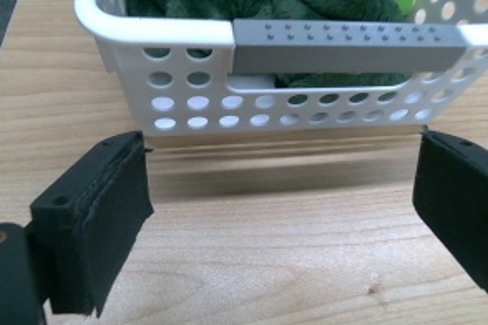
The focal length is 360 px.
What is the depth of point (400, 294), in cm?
14.7
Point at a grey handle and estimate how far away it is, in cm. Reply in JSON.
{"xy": [281, 45], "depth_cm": 11.0}
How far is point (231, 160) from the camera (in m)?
0.173
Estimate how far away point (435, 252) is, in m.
0.158
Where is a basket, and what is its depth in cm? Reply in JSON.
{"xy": [208, 93], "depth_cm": 14.4}
